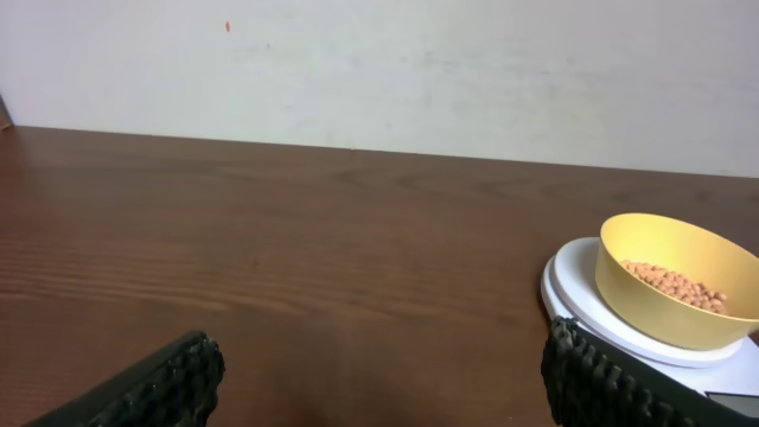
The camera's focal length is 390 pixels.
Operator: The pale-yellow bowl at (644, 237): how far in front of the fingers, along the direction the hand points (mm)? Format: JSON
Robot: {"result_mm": 219}
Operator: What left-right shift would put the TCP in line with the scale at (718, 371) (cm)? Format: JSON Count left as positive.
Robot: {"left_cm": -23.6}
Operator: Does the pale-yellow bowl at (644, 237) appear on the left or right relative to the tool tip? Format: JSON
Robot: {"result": "right"}
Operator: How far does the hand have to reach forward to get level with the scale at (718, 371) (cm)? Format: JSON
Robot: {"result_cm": 12.2}
